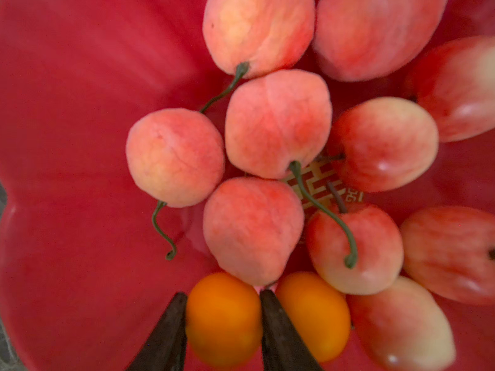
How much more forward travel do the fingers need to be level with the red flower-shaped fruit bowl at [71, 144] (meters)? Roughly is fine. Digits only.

0.02

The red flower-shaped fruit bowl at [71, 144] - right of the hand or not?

Nope.

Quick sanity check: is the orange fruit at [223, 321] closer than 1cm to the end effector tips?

Nope.

